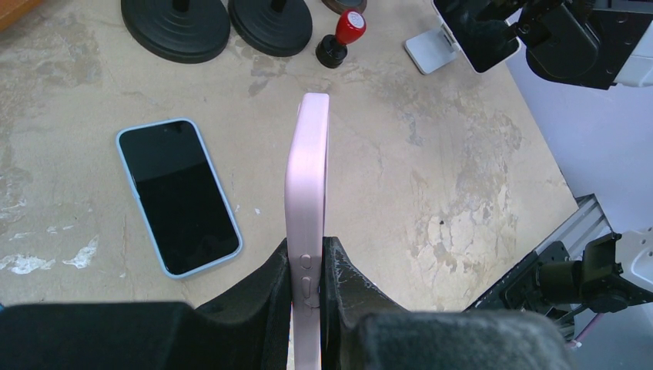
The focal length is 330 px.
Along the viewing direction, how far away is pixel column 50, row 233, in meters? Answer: 0.271 m
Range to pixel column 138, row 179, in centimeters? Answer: 30.2 cm
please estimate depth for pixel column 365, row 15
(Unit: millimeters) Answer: 529 mm
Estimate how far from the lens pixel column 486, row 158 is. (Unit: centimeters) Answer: 57.2 cm
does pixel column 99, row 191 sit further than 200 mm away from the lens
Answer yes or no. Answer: yes
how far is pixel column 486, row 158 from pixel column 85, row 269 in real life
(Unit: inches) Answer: 22.6 in
